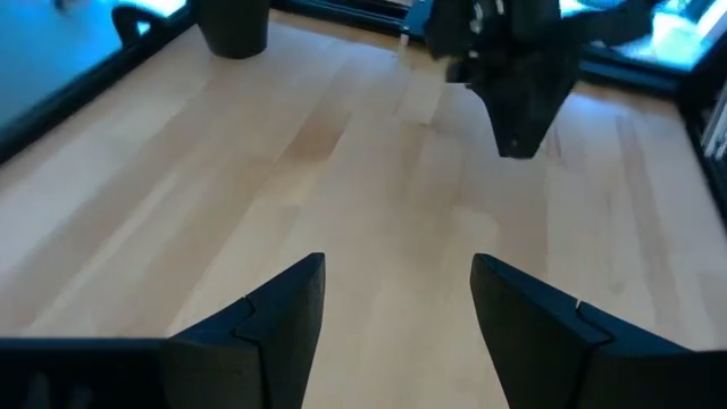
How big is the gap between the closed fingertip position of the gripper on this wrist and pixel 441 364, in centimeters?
20.1

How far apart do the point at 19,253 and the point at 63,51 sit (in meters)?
2.338

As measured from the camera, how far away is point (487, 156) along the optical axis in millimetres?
429

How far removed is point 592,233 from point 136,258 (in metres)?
0.428

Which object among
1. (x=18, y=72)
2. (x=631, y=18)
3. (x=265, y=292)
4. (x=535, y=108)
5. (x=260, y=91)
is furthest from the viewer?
(x=18, y=72)

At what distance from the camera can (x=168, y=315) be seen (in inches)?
11.13

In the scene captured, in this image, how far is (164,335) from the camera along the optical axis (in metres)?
0.273

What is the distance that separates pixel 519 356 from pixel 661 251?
0.385m

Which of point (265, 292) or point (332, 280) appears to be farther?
point (332, 280)

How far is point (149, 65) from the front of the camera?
484mm

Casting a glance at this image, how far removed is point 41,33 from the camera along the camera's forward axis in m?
2.070

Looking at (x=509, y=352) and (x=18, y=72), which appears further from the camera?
(x=18, y=72)

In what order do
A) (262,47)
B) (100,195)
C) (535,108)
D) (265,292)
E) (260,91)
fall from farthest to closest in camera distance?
(262,47) > (260,91) > (100,195) > (535,108) > (265,292)

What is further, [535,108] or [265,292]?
[535,108]

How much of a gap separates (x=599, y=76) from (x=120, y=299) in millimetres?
647

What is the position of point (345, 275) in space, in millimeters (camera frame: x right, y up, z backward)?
(-18, -58, -318)

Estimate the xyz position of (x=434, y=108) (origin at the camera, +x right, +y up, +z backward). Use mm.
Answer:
(88, 130, -478)

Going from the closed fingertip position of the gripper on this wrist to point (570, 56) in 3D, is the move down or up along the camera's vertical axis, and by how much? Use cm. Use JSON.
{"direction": "up", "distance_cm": 12.8}

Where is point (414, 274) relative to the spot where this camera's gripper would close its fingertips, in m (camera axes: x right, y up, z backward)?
(0.031, -0.039, -0.214)

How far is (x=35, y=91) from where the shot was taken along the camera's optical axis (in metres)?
1.758

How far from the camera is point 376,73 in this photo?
51.8 cm

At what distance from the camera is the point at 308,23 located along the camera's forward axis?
0.592 meters

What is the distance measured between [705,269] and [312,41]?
556mm

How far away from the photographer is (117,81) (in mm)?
456

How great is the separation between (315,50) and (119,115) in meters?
0.272

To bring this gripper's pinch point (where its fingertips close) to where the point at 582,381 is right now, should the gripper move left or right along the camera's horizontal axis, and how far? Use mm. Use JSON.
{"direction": "right", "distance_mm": 26}

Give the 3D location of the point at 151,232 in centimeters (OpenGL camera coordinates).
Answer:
(-19.2, -2.2, -32.7)
